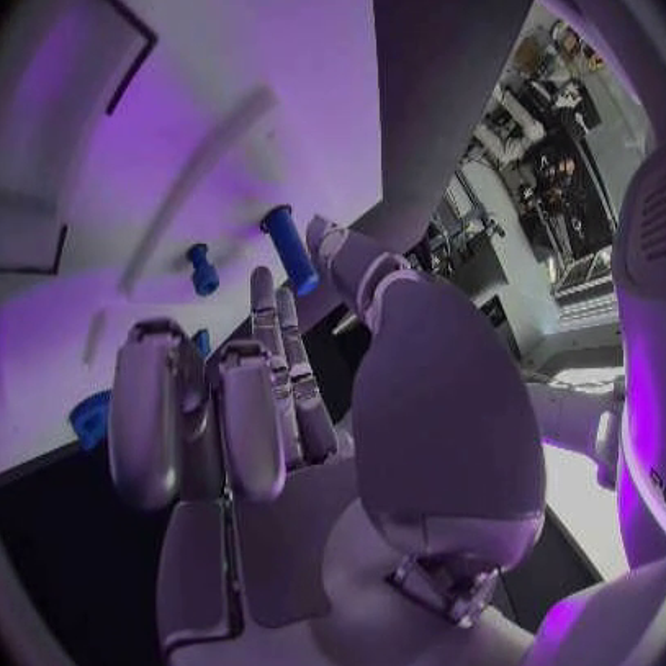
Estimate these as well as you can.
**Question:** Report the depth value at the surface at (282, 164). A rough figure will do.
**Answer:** Around 10 centimetres.

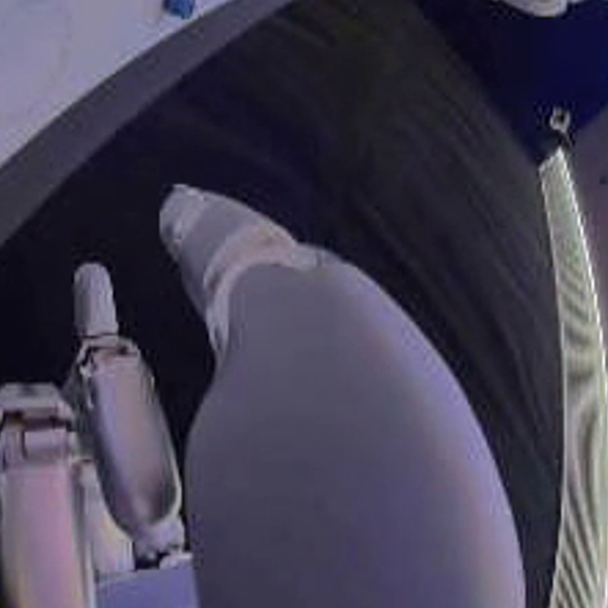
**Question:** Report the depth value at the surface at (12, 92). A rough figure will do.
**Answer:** Around 15 centimetres.

